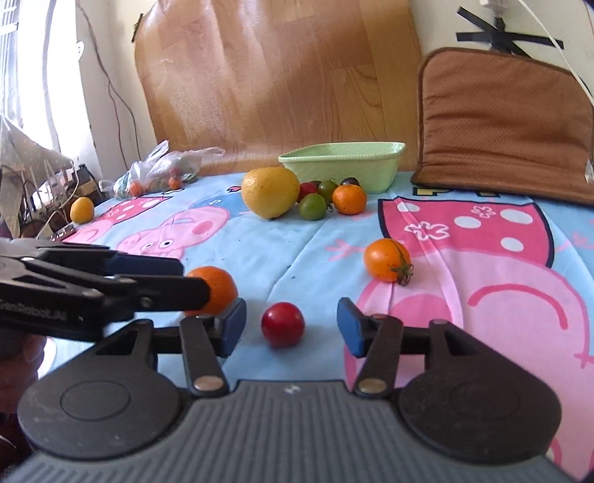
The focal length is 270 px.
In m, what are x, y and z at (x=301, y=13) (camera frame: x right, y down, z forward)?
(0.022, -0.428, 0.397)

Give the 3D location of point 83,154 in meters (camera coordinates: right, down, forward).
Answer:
(-0.732, -0.300, 0.746)

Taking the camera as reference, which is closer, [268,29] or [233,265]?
[233,265]

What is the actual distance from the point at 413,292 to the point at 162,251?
10.28 inches

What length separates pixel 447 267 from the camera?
0.176m

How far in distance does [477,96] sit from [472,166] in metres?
0.125

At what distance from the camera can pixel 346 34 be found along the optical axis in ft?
1.267

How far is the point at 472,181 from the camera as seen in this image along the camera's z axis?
0.301 m

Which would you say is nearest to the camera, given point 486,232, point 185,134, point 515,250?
point 515,250

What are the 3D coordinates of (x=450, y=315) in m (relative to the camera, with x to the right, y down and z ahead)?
(0.095, 0.046, 0.140)

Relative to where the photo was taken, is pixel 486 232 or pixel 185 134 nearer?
pixel 486 232

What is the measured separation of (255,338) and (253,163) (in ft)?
1.697

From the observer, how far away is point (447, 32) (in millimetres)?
320

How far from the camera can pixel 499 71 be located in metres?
0.295

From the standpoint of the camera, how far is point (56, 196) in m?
0.674

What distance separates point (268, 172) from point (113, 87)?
82.6 cm

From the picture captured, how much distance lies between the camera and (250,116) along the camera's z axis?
0.580m

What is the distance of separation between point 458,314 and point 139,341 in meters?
0.162

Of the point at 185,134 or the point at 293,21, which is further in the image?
the point at 185,134

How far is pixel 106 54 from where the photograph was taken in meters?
0.633

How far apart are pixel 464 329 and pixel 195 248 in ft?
0.842

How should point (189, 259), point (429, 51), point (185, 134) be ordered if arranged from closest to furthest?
point (189, 259), point (429, 51), point (185, 134)

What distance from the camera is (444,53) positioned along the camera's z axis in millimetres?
336
